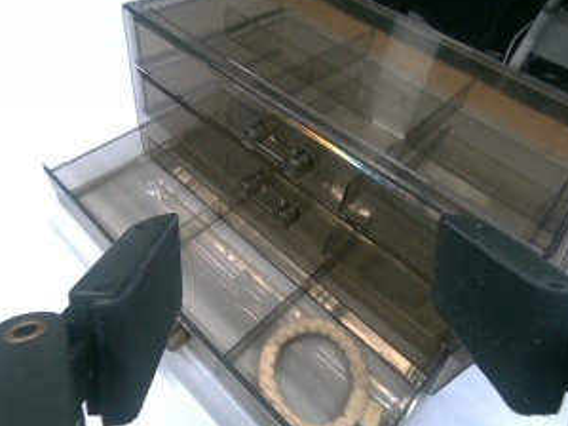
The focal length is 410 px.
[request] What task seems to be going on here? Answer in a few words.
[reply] Putting an item in a drawer or taking it out
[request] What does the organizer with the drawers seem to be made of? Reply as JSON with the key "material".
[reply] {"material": "clear tinted plastic"}
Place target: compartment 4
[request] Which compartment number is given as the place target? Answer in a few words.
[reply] Compartment 4
[request] By what amount is the spot at 217,307 deeper than the spot at 95,352?
[reply] 155 mm
[request] ok so the spot at 16,42 and the bottom drawer at pixel 242,301, which one is further away from the camera in this shot
[reply] The spot at 16,42
[request] Compare the depth of the spot at 293,8 and the spot at 437,246; which is closer to the camera?
[reply] The spot at 437,246
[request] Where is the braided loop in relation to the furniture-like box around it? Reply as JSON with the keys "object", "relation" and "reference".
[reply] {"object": "braided loop", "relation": "in", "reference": "open drawer"}
[request] What's the straight distance from the bottom drawer at pixel 242,301 over to the spot at 437,246?
[reply] 146 mm
